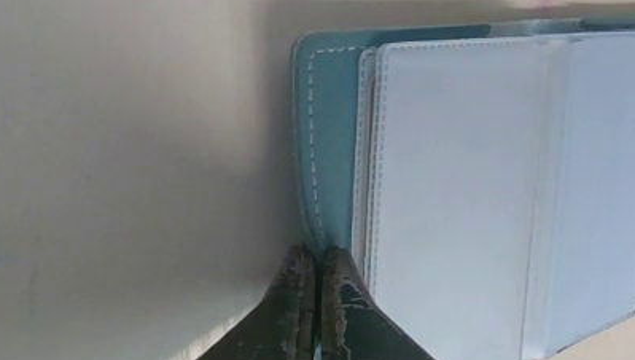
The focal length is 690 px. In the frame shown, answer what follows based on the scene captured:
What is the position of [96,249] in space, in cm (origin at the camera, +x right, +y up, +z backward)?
(-4.0, -1.3, -12.5)

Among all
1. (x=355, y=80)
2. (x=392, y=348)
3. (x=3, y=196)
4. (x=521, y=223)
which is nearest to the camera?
(x=392, y=348)

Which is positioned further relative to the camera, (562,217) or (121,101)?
(562,217)

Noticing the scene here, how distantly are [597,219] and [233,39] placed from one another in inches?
5.04

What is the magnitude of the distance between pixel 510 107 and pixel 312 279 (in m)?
0.074

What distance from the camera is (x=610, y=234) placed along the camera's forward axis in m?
0.209

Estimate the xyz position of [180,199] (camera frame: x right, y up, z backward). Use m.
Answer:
(-0.027, -0.004, -0.133)

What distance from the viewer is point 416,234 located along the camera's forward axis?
0.160 metres

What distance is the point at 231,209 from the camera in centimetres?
14.1

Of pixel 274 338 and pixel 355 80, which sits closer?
pixel 274 338

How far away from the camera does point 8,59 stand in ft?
0.363

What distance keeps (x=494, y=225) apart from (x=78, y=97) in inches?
4.20

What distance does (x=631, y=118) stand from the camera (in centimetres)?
20.3

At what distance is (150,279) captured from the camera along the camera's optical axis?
0.435 ft

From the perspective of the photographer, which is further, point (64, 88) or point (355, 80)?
point (355, 80)

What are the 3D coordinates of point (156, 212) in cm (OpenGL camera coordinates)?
(-3.1, -0.6, -13.1)

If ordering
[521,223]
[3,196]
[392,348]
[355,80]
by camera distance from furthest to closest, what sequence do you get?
[521,223] → [355,80] → [3,196] → [392,348]

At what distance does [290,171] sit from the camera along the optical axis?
14.7cm

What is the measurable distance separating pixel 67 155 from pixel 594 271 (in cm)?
15.9

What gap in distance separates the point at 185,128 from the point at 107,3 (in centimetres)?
2.7

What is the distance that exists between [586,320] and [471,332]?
54 millimetres

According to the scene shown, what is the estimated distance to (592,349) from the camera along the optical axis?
0.239m

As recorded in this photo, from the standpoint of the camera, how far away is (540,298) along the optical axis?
19.3cm
